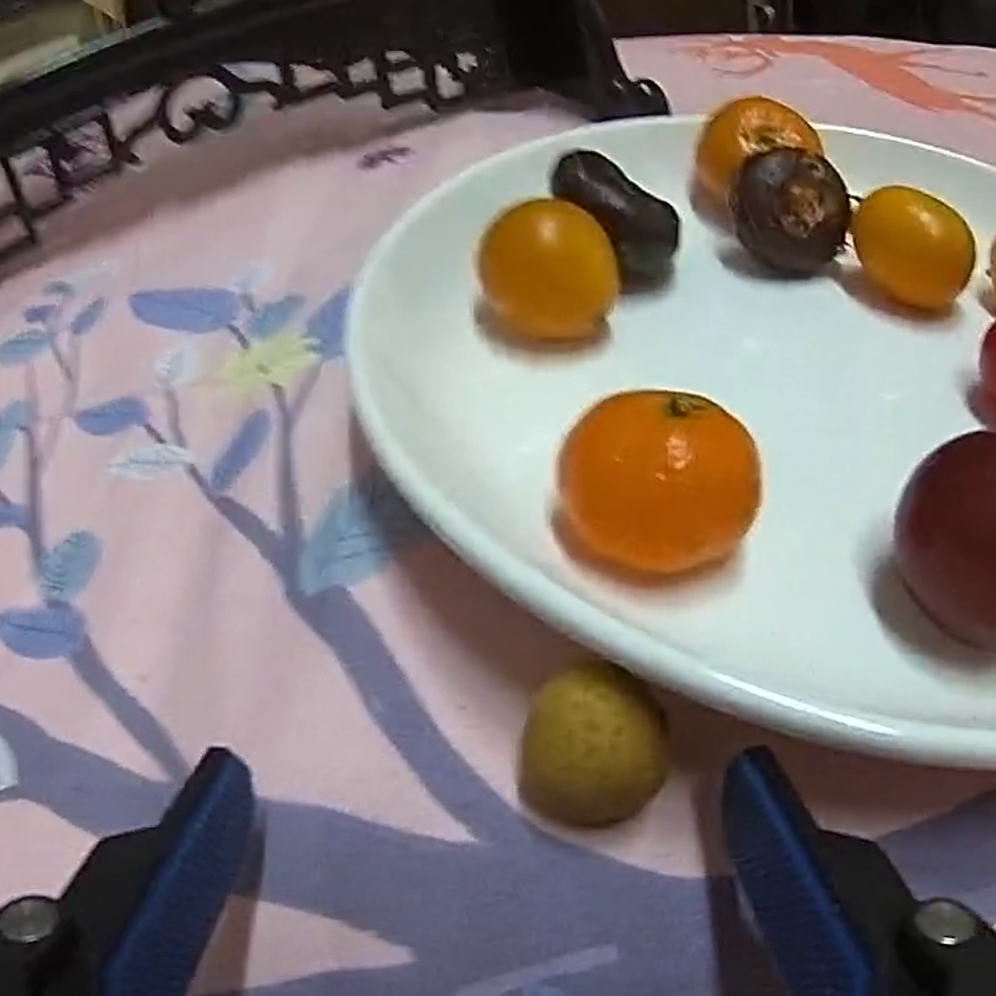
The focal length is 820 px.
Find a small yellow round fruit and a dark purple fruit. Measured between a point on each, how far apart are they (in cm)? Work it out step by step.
Small yellow round fruit: at (599, 735), depth ≈ 12.0 cm
Dark purple fruit: at (992, 524), depth ≈ 11.8 cm
Offset in the image plane ≈ 7.5 cm
Depth offset = 12.0 - 11.8 = 0.2 cm
Distance = sqrt(offset in the image plane^2 + depth offset^2) = sqrt(7.5^2 + 0.2^2) = 7.5 cm
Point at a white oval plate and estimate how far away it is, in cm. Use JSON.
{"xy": [806, 639], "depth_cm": 14.4}
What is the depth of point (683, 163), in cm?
26.3
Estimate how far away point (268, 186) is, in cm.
34.0
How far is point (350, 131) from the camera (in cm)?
37.5
